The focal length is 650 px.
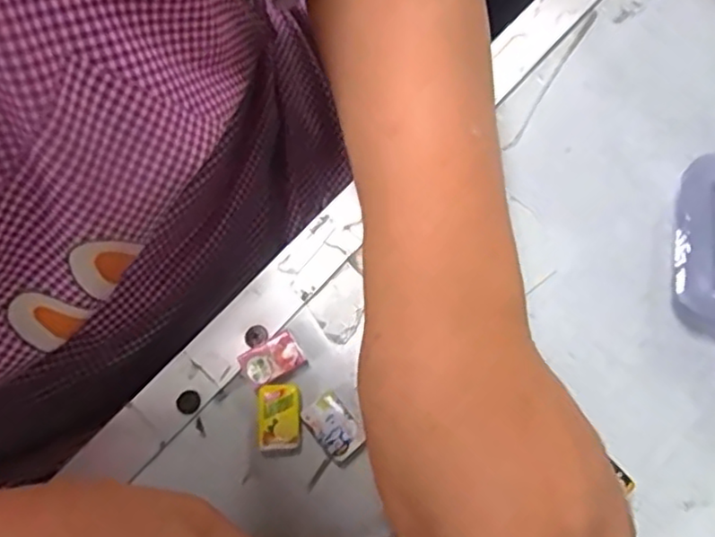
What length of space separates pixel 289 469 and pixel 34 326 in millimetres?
112

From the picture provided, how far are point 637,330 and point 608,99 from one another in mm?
114

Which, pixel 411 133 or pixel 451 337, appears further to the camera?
pixel 411 133

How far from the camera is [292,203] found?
34.3cm

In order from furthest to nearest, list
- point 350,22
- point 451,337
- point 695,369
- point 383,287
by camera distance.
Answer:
point 695,369, point 350,22, point 383,287, point 451,337

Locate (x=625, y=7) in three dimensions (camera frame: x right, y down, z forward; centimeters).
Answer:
(13.6, -13.3, 32.8)

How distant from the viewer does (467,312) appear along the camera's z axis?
0.200 m

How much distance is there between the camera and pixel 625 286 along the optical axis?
0.286 metres

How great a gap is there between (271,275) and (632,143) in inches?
7.11

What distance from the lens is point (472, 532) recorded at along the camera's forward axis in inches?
7.22

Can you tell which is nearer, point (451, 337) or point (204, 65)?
point (451, 337)

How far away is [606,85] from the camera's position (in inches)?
12.39

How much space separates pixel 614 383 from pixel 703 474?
0.049 m

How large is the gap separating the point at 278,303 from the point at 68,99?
0.127m

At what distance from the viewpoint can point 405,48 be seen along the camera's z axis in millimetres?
232

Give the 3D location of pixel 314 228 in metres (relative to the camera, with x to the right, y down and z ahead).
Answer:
(-0.020, -0.018, 0.299)

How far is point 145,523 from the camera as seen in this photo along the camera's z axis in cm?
21.0

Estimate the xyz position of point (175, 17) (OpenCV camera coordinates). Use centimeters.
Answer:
(-5.9, -8.1, 21.3)

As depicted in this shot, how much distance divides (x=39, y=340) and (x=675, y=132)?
289mm

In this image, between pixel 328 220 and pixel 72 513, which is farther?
pixel 328 220

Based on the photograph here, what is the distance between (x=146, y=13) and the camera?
0.673 feet

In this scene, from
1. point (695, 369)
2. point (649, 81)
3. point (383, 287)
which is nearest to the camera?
point (383, 287)

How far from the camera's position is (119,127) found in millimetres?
206
